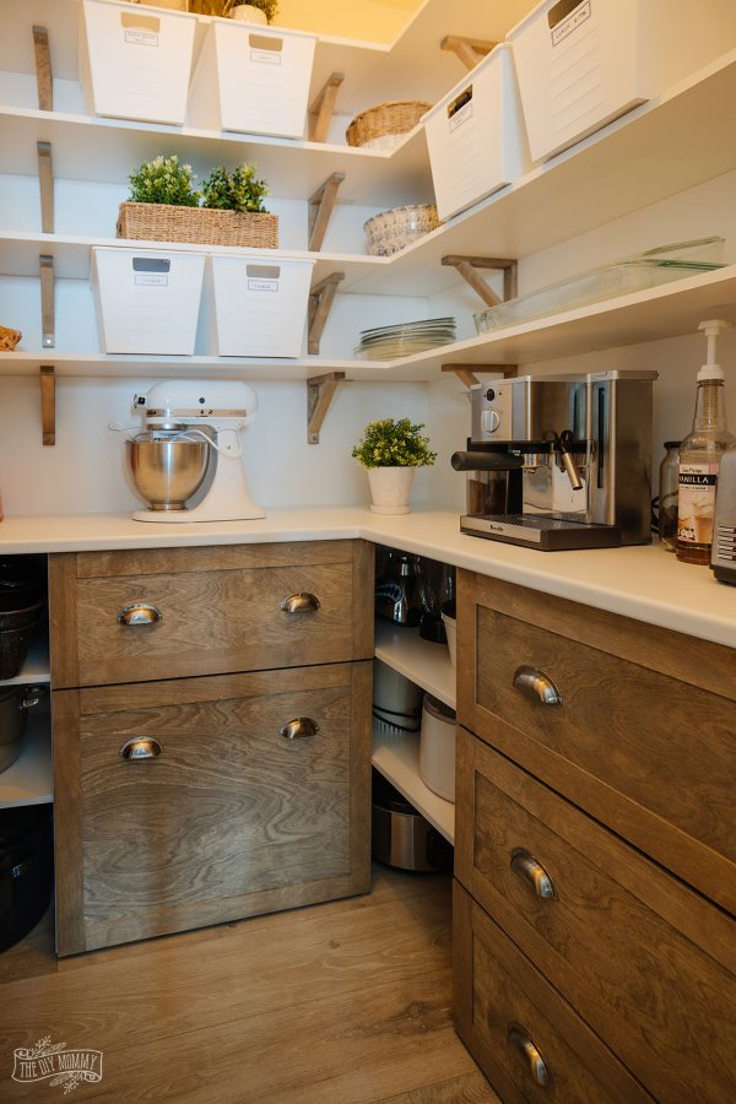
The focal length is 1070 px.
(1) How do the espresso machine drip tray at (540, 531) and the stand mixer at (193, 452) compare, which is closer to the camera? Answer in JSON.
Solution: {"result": "espresso machine drip tray"}
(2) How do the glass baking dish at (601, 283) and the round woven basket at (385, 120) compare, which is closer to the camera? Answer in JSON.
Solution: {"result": "glass baking dish"}
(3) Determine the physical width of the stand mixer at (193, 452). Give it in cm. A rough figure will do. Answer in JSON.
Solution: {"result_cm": 24}
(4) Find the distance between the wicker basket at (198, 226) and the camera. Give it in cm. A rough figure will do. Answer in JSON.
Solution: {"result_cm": 219}
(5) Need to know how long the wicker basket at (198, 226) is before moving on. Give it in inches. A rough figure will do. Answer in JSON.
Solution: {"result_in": 13}
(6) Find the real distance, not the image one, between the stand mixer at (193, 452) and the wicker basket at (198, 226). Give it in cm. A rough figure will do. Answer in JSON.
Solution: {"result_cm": 46}
